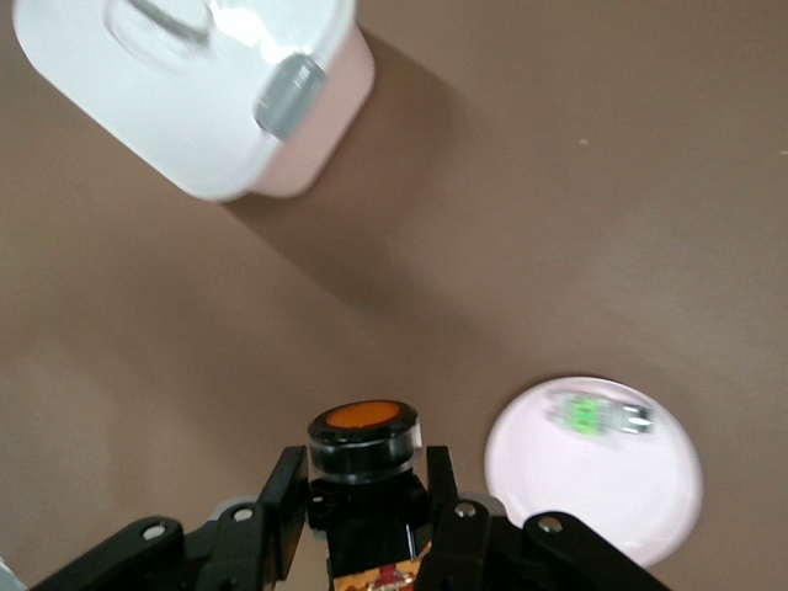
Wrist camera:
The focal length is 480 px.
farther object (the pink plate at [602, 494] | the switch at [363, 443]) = pink plate
